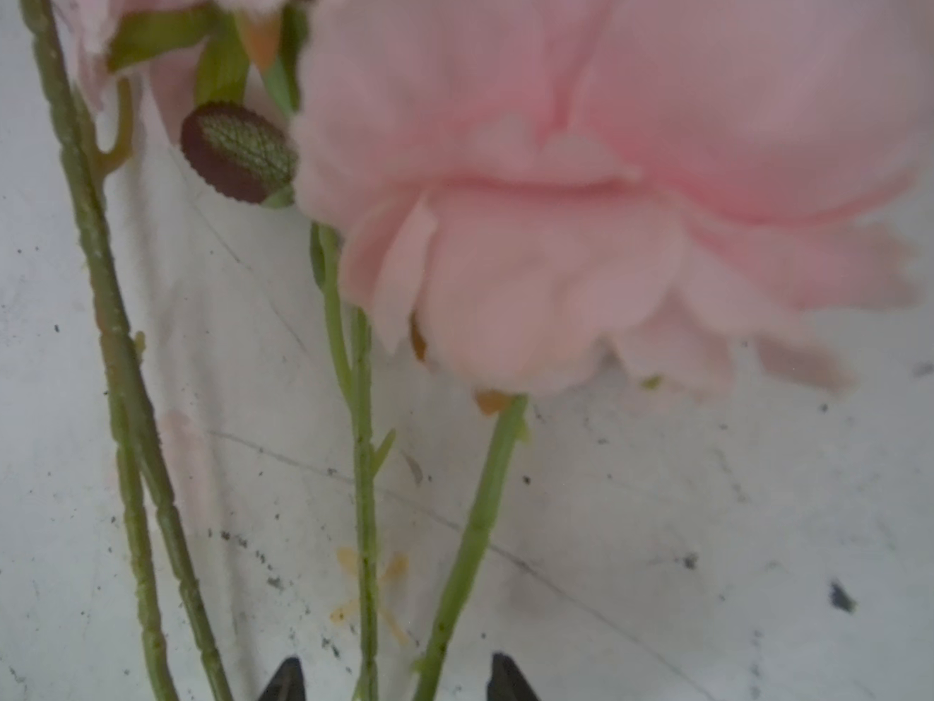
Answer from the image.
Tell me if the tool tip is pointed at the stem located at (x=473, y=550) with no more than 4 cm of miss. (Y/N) Y
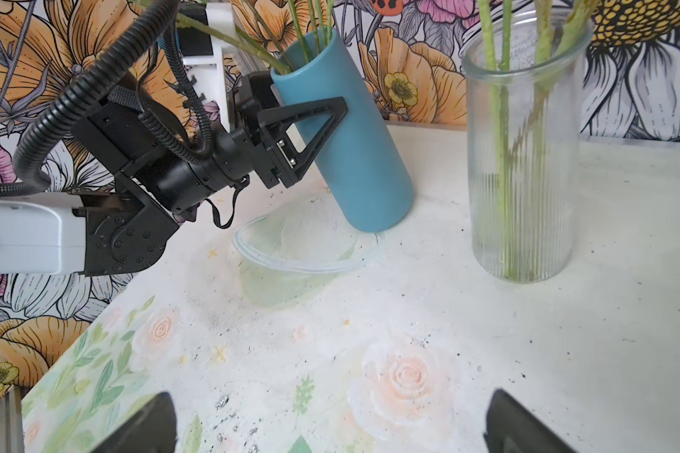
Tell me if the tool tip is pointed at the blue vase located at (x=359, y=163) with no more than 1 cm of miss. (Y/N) N
